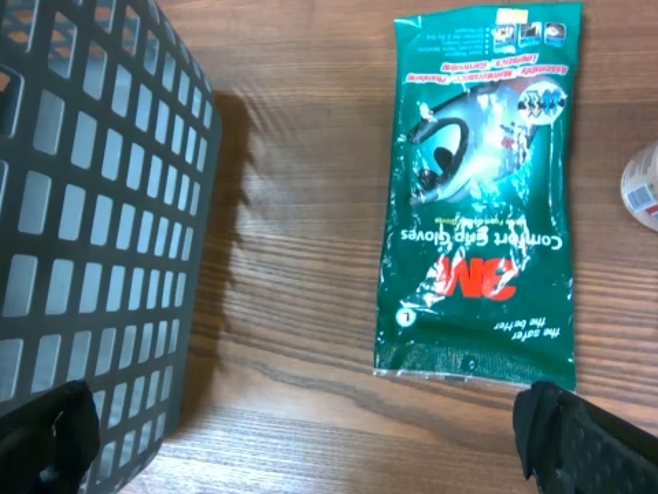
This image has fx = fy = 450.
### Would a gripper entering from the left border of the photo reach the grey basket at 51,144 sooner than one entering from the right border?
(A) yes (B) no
(A)

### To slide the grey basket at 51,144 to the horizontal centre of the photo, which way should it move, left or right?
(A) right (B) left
(A)

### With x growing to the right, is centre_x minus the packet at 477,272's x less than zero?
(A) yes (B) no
(A)

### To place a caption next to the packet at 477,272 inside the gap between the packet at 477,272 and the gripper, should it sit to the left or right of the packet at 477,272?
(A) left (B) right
(A)

